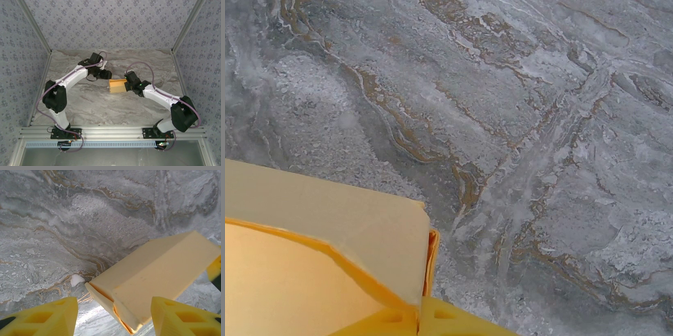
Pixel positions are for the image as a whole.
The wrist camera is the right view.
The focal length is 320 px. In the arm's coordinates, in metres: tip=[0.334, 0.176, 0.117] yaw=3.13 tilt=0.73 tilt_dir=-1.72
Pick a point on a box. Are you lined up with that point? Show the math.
Box: pixel (274, 276)
Going straight down, the gripper lands at: (396, 301)
Error right in the picture ~ -0.038 m
Error up in the picture ~ 0.012 m
Picture right, in the arm's axes = (cos(yaw), sin(yaw)) = (cos(3.13), sin(3.13)) = (-1.000, 0.012)
Picture up, in the arm's axes = (-sin(yaw), cos(yaw)) = (-0.012, -1.000)
Move = error right * picture right + error up * picture up = -0.038 * (-1.000, 0.012) + 0.012 * (-0.012, -1.000) = (0.038, -0.012) m
Goal = tip + move = (0.334, 0.176) + (0.038, -0.012) = (0.372, 0.164) m
Length of the move = sqrt(0.038**2 + (-0.012)**2) = 0.040 m
Lined up (within 0.02 m)? 0.040 >= 0.02, so no
